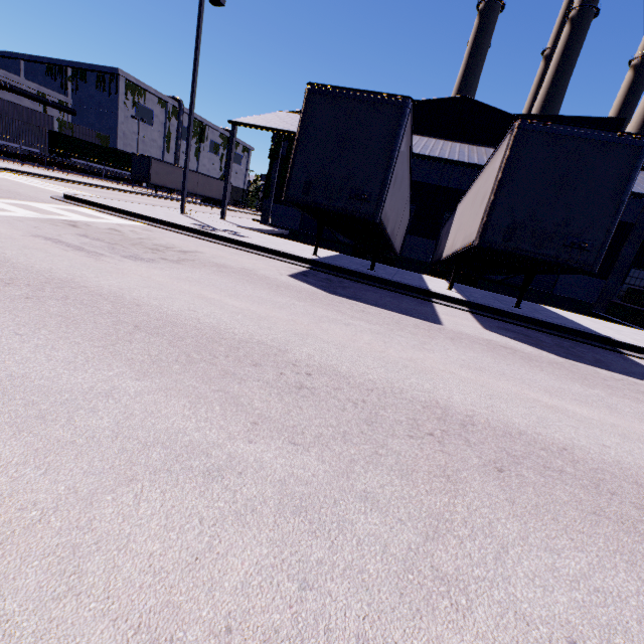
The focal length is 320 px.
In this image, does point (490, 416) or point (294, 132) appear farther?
point (294, 132)

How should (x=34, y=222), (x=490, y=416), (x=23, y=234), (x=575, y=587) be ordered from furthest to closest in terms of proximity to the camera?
(x=34, y=222)
(x=23, y=234)
(x=490, y=416)
(x=575, y=587)

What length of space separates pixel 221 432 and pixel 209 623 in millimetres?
1111

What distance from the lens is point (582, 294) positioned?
20562 mm

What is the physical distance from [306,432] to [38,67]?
79.6m

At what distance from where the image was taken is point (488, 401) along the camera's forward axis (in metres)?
3.71

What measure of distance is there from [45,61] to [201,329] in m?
74.5

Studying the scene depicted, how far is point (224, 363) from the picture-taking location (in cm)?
316

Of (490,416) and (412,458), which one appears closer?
(412,458)

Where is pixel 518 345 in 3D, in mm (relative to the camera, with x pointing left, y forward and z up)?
(-4131, 6762, -497)

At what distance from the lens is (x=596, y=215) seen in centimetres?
700

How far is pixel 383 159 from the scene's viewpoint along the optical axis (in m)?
7.74

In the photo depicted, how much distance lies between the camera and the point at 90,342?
2.97 m

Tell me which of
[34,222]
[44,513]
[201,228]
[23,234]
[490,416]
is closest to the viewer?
[44,513]

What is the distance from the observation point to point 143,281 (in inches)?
202

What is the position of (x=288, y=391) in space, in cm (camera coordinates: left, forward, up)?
(31, 293, -64)

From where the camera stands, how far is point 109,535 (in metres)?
1.43

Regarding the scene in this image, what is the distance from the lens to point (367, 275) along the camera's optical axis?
1030 centimetres

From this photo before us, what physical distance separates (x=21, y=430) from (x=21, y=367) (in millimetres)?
787

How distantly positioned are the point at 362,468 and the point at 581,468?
210 cm

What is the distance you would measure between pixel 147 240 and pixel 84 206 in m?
6.19

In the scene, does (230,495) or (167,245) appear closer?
(230,495)

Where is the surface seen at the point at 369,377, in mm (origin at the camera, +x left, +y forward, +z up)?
(-535, 3607, -626)
